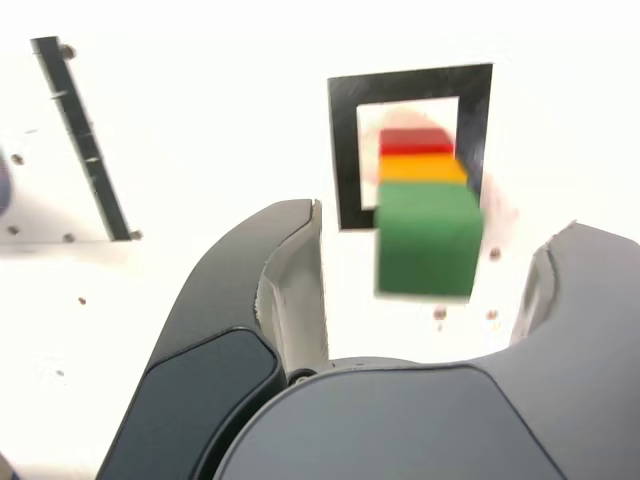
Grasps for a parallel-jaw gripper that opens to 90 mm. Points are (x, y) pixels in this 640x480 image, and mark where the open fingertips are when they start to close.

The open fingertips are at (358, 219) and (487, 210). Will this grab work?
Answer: Yes

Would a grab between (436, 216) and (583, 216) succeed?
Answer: No

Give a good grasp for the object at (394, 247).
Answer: [[353, 217], [491, 223]]

